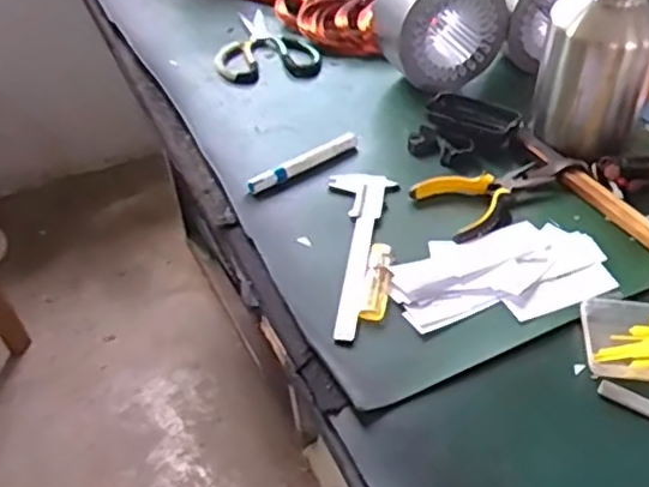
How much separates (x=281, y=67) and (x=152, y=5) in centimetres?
26.0

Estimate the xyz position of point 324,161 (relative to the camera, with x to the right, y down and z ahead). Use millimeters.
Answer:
(3, -89, 787)

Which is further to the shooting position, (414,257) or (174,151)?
(174,151)

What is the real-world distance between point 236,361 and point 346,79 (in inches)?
30.67

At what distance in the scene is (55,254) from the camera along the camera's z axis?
70.55 inches

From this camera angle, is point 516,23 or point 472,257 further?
point 516,23

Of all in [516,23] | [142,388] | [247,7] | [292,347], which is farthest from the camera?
[142,388]

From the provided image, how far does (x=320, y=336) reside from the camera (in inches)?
23.15

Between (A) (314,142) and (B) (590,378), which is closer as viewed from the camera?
(B) (590,378)

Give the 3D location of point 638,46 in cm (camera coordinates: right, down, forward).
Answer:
(32.3, -20.2, 69.9)

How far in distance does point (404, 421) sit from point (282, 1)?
0.729 metres

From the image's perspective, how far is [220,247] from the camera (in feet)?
2.299

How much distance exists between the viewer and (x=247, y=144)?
2.614 ft

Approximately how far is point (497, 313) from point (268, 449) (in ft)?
2.966

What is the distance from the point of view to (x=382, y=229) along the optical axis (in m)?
0.694

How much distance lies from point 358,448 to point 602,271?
0.291m

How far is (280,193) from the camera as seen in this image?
29.63 inches

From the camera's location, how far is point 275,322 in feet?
2.037

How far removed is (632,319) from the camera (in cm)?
58.8

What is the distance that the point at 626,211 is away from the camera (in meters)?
0.694

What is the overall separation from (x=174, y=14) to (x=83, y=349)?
82.6cm

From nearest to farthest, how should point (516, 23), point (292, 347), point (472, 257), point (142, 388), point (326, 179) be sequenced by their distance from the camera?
point (292, 347) → point (472, 257) → point (326, 179) → point (516, 23) → point (142, 388)

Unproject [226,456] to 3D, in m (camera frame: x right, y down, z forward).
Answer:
(-0.190, 0.424, 1.414)
